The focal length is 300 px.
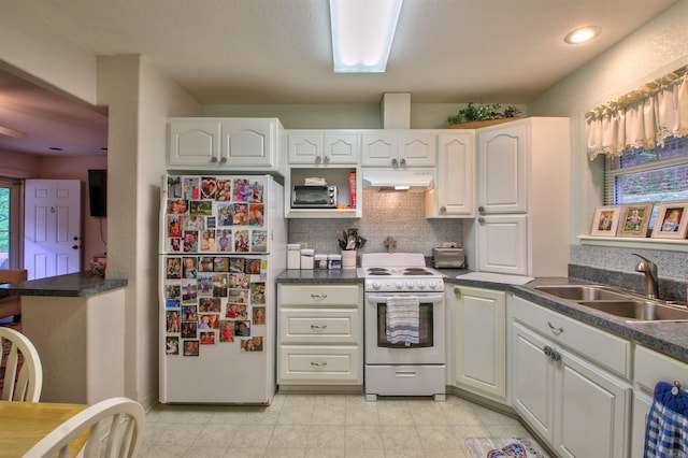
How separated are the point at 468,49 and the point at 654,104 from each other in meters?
1.12

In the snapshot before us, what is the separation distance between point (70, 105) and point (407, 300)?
3.51 m

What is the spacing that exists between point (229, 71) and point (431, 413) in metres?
2.97

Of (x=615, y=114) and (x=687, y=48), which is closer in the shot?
(x=687, y=48)

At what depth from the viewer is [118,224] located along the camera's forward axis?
208 centimetres

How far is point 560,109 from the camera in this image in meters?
2.49

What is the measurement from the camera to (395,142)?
264cm

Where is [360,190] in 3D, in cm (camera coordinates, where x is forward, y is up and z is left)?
(266, 34, -15)

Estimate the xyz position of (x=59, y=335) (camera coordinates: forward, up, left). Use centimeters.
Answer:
(178, -63, 169)

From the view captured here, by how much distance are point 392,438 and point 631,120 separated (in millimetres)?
2496

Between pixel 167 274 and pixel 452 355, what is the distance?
2187mm

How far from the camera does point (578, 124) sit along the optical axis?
7.54 feet

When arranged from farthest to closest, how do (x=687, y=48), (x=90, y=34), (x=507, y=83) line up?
(x=507, y=83) > (x=90, y=34) > (x=687, y=48)

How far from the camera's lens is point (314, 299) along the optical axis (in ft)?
7.61

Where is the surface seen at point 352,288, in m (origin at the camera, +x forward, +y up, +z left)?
(2.33, -0.46, -0.06)

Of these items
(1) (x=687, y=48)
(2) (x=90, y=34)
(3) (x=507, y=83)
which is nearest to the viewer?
(1) (x=687, y=48)

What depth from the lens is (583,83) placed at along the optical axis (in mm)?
2273

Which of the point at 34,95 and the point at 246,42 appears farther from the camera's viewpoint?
the point at 34,95

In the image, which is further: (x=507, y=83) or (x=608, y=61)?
(x=507, y=83)

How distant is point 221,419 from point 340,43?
2.67m

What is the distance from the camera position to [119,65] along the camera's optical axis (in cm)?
210

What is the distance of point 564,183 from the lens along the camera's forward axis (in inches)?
91.3

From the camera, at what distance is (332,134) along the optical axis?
2635 mm
